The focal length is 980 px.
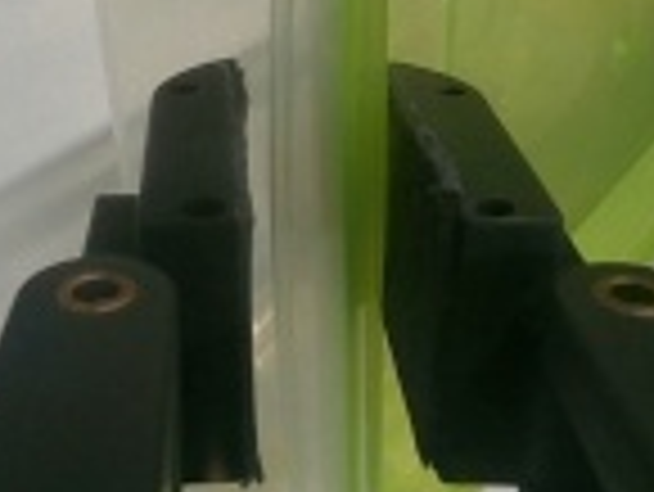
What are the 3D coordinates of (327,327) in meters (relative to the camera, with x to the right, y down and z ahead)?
(0.000, 0.009, 0.107)

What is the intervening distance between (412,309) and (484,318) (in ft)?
0.034

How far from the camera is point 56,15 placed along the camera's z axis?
0.588ft

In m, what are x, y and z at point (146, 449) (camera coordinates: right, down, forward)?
(-0.011, 0.012, 0.061)

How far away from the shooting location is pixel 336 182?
100mm

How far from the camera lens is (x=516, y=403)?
0.089m

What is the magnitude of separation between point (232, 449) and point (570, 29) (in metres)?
0.133

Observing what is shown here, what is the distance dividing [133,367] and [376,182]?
0.139ft

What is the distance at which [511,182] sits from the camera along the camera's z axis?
0.291 feet

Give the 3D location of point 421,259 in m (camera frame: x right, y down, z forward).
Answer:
(0.009, 0.001, 0.092)

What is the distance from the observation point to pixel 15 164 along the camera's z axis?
0.163 metres

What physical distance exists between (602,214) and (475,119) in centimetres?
13.5

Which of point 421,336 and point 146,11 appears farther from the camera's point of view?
point 146,11

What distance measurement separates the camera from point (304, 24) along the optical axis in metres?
0.095

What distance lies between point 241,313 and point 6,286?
8.2 centimetres

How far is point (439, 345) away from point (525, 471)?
1.2 centimetres

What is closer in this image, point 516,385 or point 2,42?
point 516,385

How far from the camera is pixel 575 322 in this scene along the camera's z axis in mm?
76

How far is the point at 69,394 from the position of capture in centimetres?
6.5

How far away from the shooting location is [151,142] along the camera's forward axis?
0.097 metres
